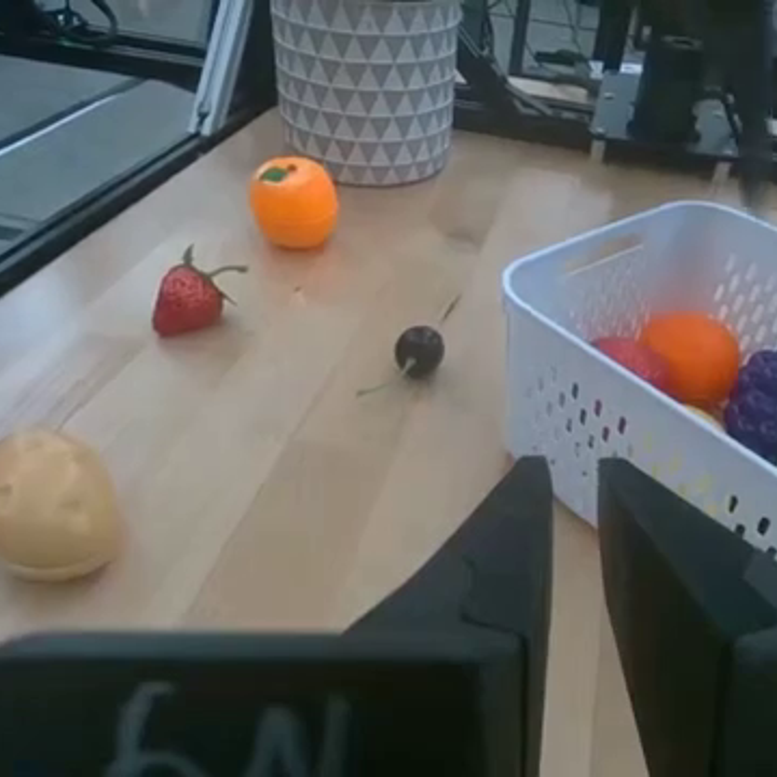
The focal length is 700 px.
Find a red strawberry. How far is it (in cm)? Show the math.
Location: (191, 298)
Opposite edges: (161, 283), (220, 308)
Size in the image = sqrt((220 - 161)^2 + (308 - 283)^2) = 64 px
True size ≈ 3.1 cm
Distance from the camera = focal length * true size / size in the image = 700 * 3.1 / 64 = 33.9 cm
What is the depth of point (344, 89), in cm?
47.4
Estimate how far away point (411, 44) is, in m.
0.466
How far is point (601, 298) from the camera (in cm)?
32.2
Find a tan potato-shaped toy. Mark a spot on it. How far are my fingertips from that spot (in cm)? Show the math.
Where the fingertips would meet: at (561, 502), depth ≈ 10.9 cm
Tan potato-shaped toy: at (48, 519), depth ≈ 22.6 cm
Forward = object depth - fingertip depth = 22.6 - 10.9 = 11.7 cm
Right of the fingertips ≈ -15.6 cm
Down from the fingertips ≈ 2.6 cm
Distance = sqrt(forward^2 + right^2 + down^2) = sqrt(11.7^2 + (-15.6)^2 + 2.6^2) = 19.7 cm
